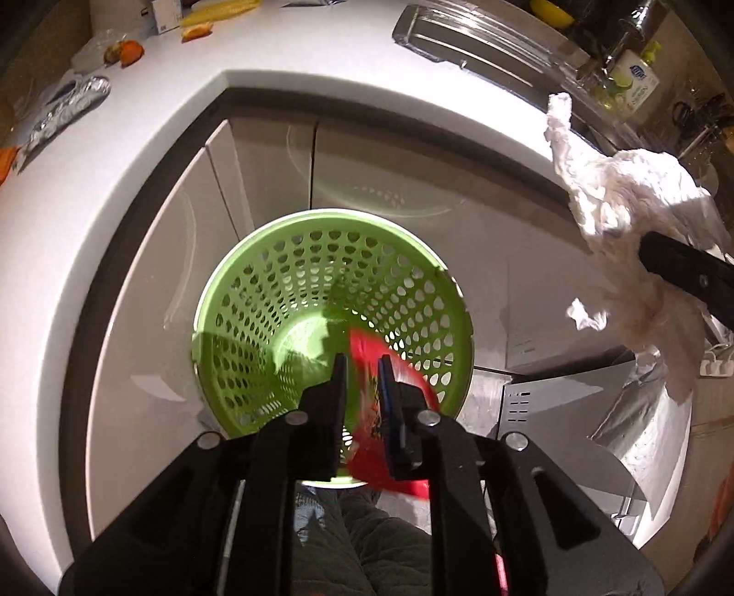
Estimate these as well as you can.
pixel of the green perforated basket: [275, 243]
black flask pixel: black flask not found
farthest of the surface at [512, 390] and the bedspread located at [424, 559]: no bedspread in view
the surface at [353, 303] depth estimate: 0.432m
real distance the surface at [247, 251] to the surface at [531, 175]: 0.263m
